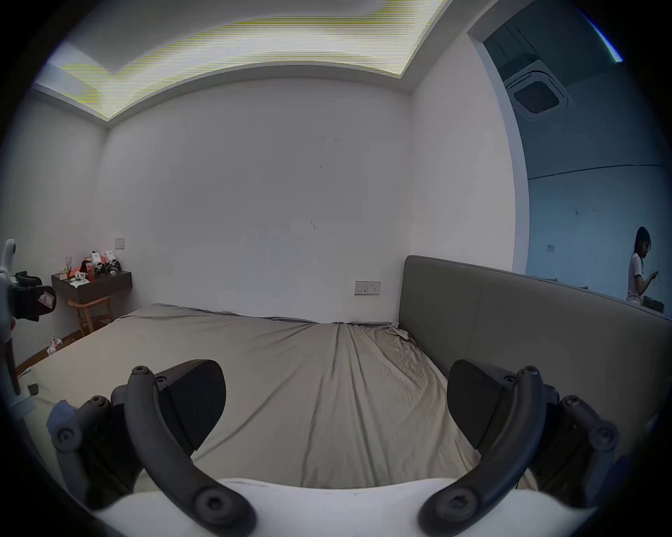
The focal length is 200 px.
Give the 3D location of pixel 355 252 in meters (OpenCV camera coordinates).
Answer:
(0.126, -0.106, 1.306)

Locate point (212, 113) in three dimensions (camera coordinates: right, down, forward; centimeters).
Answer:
(-95.5, -120.7, 103.2)

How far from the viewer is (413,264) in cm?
117.4

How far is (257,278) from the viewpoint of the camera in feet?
4.137

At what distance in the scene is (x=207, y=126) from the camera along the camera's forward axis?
104.7 centimetres

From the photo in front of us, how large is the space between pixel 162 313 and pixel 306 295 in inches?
42.34

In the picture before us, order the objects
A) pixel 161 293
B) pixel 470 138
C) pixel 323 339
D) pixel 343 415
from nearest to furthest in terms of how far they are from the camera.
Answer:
pixel 343 415 < pixel 470 138 < pixel 323 339 < pixel 161 293

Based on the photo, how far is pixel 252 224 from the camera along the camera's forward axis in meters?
1.207

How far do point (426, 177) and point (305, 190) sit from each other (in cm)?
79.2

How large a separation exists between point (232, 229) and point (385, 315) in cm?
122.2

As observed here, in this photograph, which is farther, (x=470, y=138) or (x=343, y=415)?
(x=470, y=138)

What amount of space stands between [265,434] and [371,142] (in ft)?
5.379

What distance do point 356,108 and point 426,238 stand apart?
1079mm

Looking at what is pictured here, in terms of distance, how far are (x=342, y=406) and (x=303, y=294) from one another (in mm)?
822

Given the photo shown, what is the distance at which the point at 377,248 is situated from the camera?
1.318 metres

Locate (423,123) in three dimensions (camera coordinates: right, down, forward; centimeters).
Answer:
(61.6, -102.4, 106.7)

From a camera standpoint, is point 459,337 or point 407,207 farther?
point 407,207

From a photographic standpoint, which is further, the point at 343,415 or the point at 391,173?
the point at 391,173

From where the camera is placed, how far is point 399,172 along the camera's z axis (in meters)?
1.258

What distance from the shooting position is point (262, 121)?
1.102 m

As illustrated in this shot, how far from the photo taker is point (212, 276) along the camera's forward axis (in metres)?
1.224

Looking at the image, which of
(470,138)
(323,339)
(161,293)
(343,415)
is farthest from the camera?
(161,293)

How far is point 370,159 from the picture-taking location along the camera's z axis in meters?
1.226
